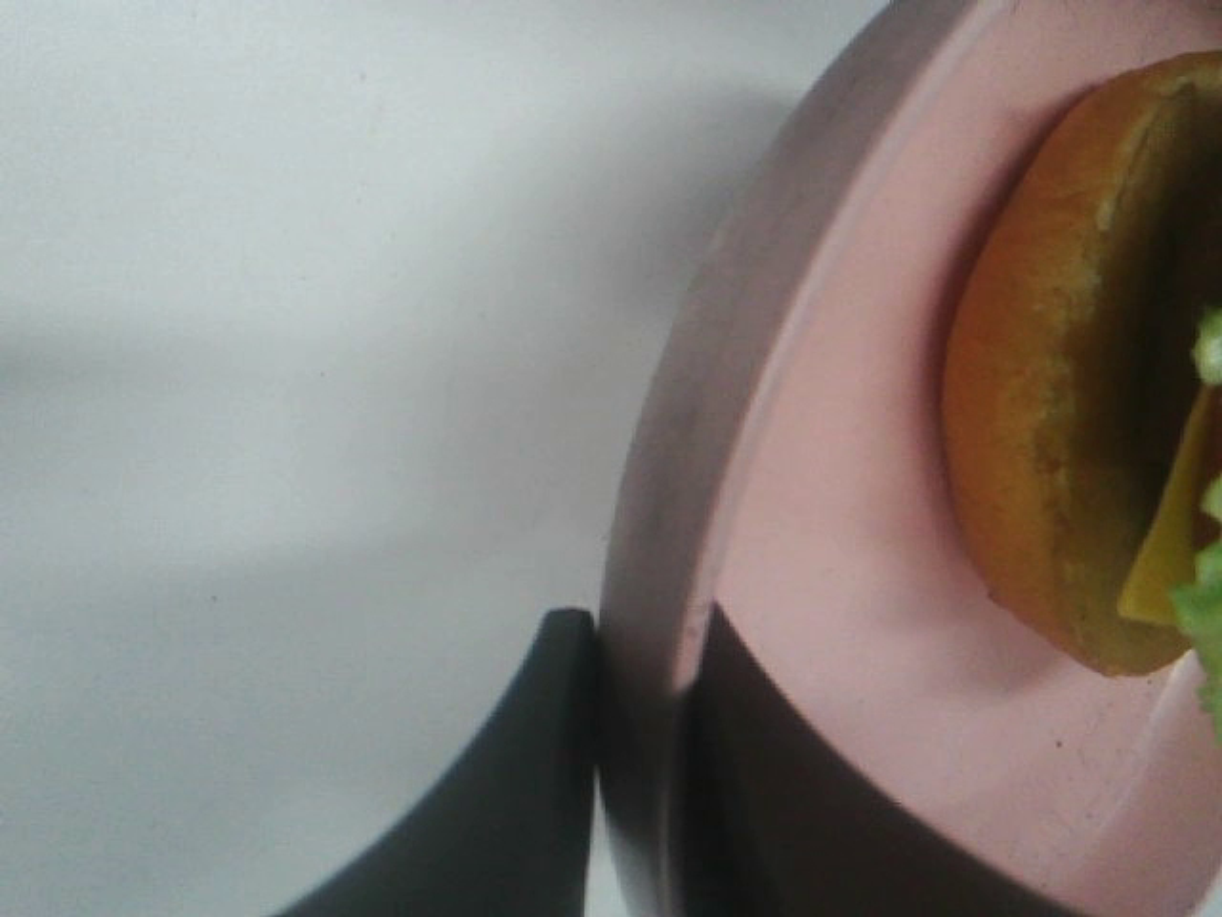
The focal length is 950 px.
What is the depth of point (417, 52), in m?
0.173
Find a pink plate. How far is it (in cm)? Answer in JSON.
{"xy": [783, 497], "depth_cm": 13.7}
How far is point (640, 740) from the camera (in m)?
0.094
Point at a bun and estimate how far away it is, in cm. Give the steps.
Location: (1054, 383)
Endpoints: (1055, 642), (1096, 88)
Span in the image = sqrt((1096 - 1055)^2 + (642 - 88)^2) = 556 px
Real span ≈ 8.5 cm
Distance from the camera = focal length * real span / span in the image = 950 * 8.5 / 556 = 14.5 cm
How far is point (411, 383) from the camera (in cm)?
19.2
